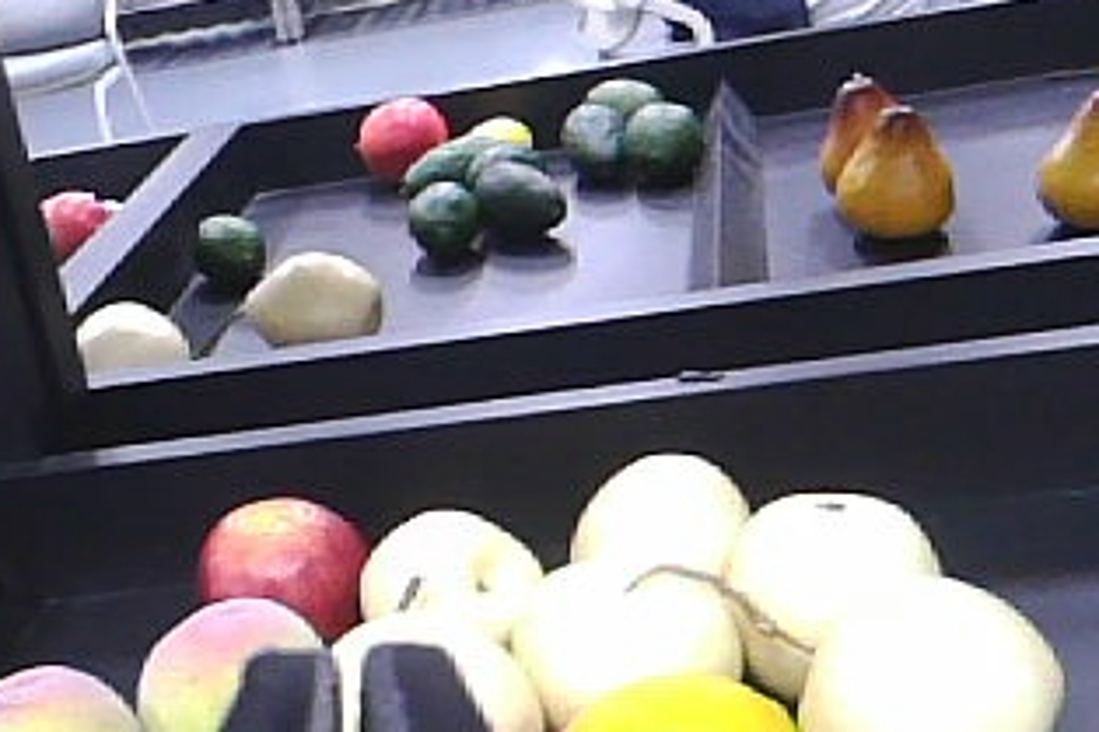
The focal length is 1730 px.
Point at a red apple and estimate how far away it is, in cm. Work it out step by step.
Location: (400, 131)
Edge pixels: (365, 161), (432, 104)
Size in pixels = √((432 − 365)² + (161 − 104)²) = 88 px
Actual size ≈ 7.9 cm
Depth = focal length × actual size ÷ size in pixels = 1730 × 7.9 ÷ 88 = 155.3 cm
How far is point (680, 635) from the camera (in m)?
0.62
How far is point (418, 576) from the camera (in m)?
0.69
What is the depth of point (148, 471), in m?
0.86
